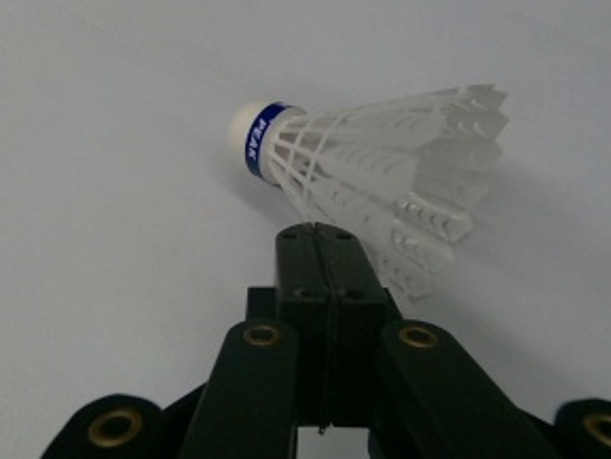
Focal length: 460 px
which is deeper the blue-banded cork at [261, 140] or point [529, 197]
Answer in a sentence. From the camera's viewpoint, the farther of the blue-banded cork at [261, 140] and point [529, 197] is point [529, 197].
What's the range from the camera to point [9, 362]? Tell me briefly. Point [9, 362] lies at roughly 5.3 inches from the camera.
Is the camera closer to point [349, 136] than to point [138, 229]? yes
